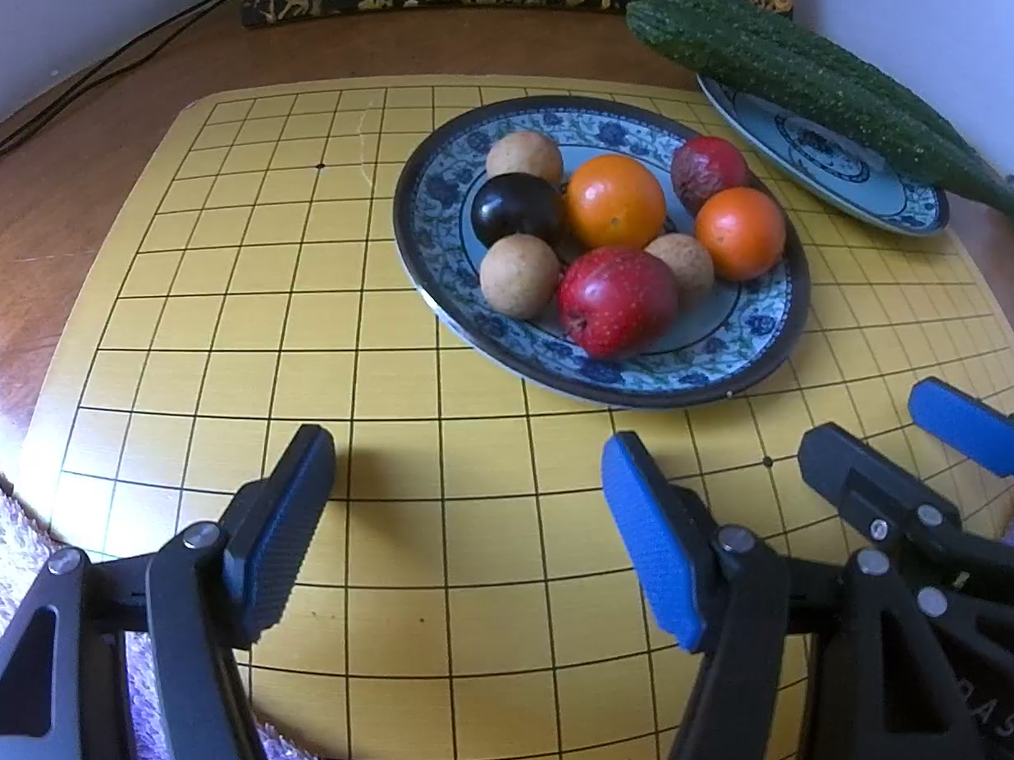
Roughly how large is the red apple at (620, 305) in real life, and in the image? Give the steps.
Actual size ≈ 2.8 cm
Endpoints: (596, 249), (639, 350)
Size in the image = √((639 − 596)² + (350 − 249)²) = 110 px
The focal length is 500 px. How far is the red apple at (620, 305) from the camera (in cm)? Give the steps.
Distance = focal length × actual size / size in the image = 500 × 2.8 / 110 = 12.7 cm
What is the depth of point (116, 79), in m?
0.281
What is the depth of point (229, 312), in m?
0.150
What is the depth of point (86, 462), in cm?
11.4
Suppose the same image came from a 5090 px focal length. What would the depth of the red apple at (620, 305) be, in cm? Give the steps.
Distance = focal length × actual size / size in the image = 5090 × 2.8 / 110 = 129.6 cm
